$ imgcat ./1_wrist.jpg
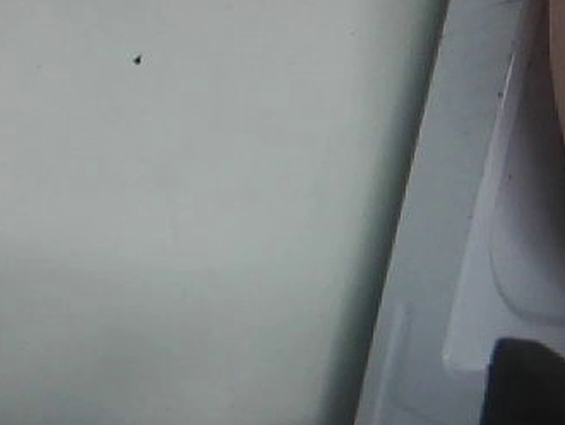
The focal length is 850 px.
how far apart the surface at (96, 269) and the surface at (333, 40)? 10 cm.
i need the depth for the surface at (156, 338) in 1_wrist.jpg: 25 cm.
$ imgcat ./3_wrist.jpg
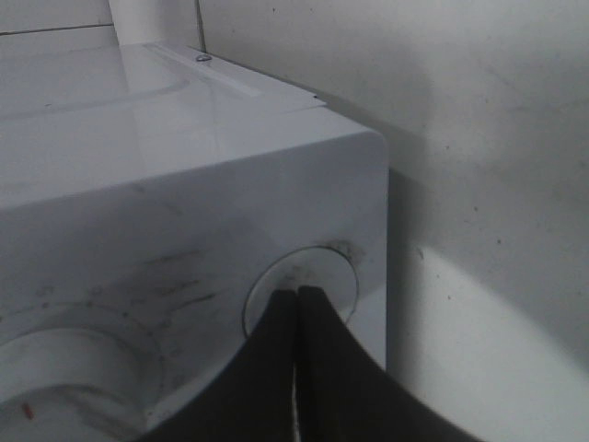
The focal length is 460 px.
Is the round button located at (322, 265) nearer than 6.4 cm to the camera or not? No.
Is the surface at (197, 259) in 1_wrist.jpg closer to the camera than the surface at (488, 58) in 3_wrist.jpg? No.
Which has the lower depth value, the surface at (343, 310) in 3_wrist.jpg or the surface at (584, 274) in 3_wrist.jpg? The surface at (584, 274) in 3_wrist.jpg.
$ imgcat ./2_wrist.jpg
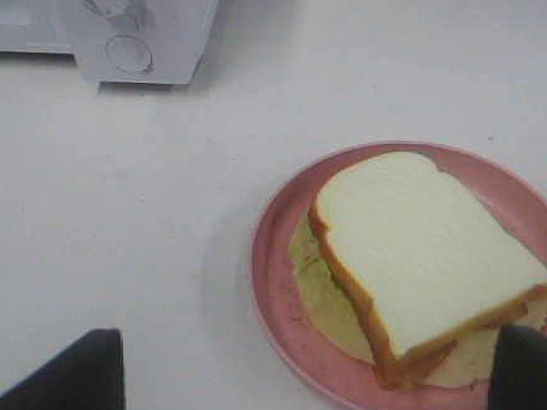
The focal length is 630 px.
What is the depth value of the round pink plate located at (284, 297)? 40 cm.
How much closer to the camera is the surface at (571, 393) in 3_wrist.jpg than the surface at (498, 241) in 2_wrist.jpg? 26 cm.
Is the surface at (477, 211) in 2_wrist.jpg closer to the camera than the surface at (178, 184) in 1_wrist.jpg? No.
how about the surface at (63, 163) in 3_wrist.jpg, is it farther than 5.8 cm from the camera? Yes.
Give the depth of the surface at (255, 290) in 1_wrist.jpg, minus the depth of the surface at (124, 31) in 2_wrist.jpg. -24 cm.
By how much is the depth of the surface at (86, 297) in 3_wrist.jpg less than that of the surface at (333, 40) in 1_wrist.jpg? 16 cm.
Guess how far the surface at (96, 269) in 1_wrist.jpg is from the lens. 23 cm.
